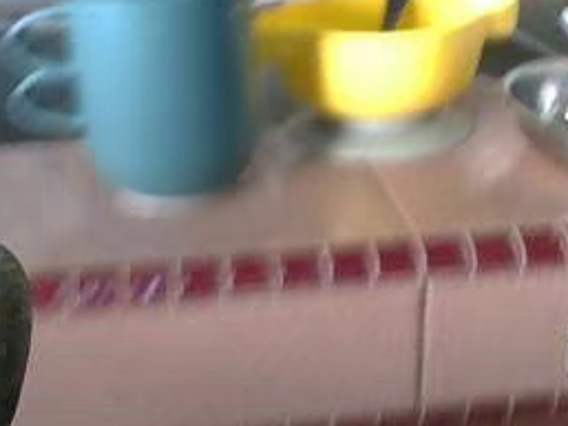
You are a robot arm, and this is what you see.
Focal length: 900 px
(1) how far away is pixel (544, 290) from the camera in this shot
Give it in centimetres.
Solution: 35.8cm, roughly.
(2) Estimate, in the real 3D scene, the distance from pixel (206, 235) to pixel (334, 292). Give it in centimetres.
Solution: approx 6.2cm
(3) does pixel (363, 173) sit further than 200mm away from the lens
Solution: Yes
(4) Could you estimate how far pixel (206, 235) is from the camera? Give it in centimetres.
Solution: Looks like 37.1cm.
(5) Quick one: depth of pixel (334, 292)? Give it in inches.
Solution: It's 13.6in away.
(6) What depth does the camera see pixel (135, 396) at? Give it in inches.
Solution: Depth: 13.8in.
